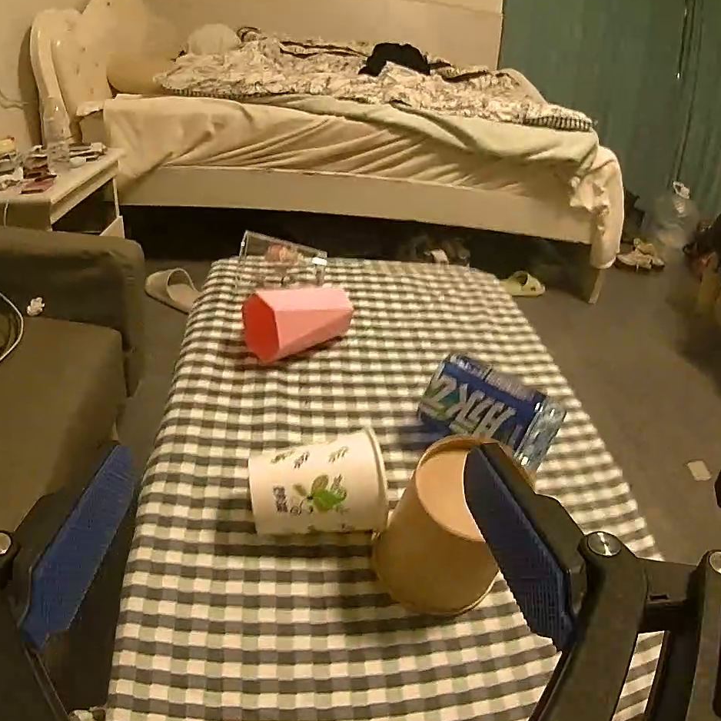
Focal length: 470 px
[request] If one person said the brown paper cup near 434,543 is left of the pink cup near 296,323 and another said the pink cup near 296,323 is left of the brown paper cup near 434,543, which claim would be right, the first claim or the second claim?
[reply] the second claim
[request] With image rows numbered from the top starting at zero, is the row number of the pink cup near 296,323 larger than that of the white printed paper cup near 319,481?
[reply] no
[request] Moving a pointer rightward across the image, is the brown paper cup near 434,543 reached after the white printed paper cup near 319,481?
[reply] yes
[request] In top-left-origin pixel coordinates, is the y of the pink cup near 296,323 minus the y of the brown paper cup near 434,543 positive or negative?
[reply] negative
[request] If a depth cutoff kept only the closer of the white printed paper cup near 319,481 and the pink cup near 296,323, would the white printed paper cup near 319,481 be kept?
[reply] yes
